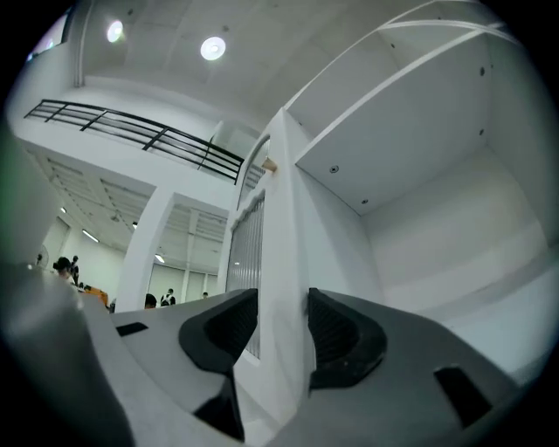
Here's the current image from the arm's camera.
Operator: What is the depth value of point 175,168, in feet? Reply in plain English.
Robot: It's roughly 4.2 feet from the lens.
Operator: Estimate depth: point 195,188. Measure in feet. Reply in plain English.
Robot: It's 4.5 feet away.
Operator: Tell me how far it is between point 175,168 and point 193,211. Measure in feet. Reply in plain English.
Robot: Around 2.2 feet, point to point.
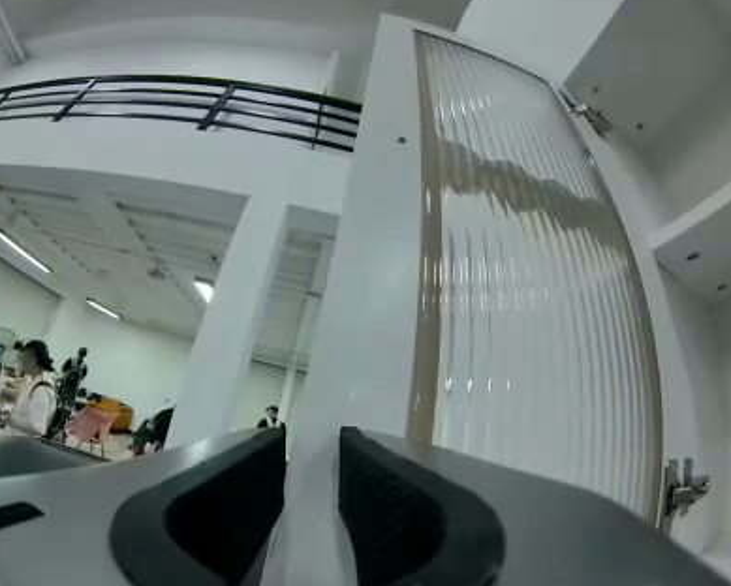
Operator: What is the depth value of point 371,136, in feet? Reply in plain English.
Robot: It's roughly 0.5 feet from the lens.
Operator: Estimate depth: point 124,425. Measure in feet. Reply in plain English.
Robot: It's 13.4 feet away.
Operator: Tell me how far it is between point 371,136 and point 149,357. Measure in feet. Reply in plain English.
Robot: Around 21.2 feet, point to point.
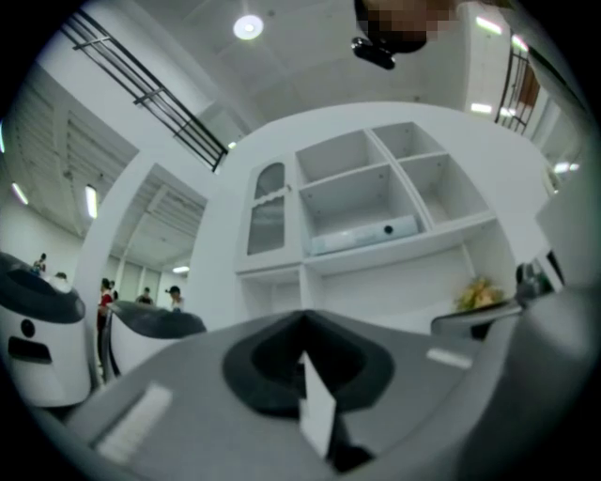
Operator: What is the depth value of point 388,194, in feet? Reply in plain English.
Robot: It's roughly 1.9 feet from the lens.
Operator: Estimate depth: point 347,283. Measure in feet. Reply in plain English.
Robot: It's 1.9 feet away.
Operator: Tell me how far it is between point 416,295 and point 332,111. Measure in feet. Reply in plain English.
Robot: Around 6.3 feet, point to point.
